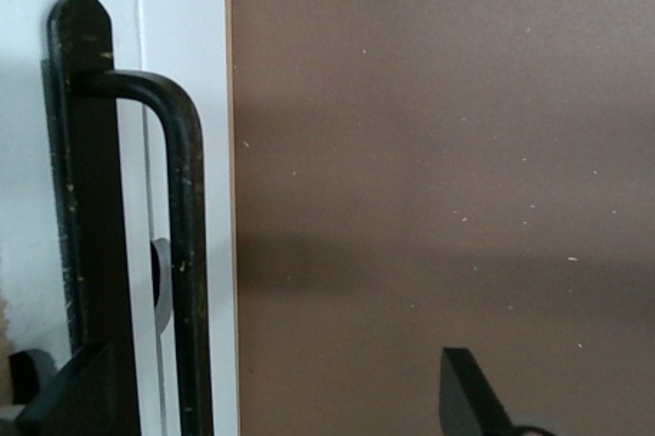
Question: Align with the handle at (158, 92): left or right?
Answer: Left

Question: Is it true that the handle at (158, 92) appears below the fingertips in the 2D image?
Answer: No

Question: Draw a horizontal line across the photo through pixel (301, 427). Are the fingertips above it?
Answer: Yes

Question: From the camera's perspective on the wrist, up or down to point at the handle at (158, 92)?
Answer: Up

